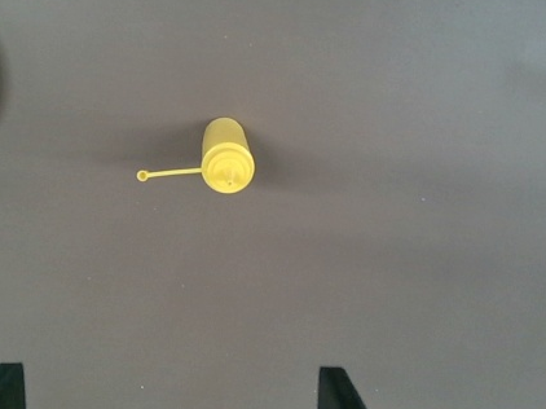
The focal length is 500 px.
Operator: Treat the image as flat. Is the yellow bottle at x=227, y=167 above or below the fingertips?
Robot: Above.
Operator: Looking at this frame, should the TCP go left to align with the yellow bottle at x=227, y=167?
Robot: No.
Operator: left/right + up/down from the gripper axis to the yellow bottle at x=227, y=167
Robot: 29 mm to the right; 51 mm up.
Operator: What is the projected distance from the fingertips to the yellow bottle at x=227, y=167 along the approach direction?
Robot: Around 284 mm.
